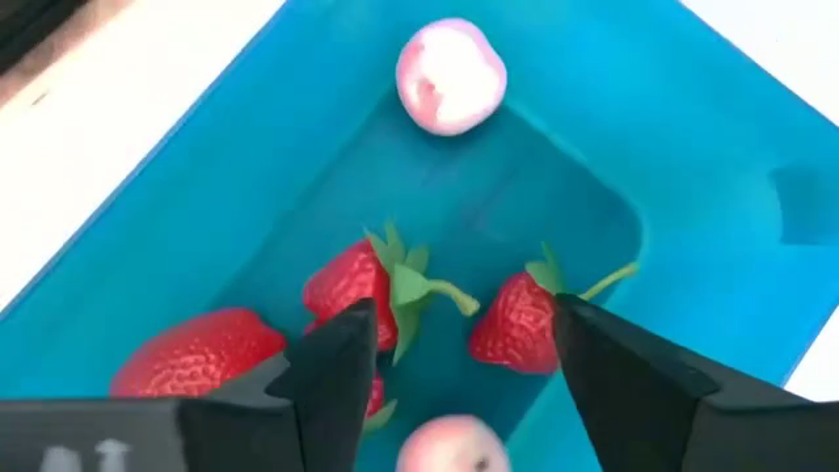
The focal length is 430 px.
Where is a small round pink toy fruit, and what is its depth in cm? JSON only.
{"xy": [450, 66], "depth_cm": 12.1}
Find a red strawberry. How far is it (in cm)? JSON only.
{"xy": [202, 353], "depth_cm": 10.8}
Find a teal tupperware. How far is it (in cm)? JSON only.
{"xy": [650, 157], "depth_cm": 13.1}
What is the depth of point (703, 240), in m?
0.131
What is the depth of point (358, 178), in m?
0.146
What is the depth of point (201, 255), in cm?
11.8
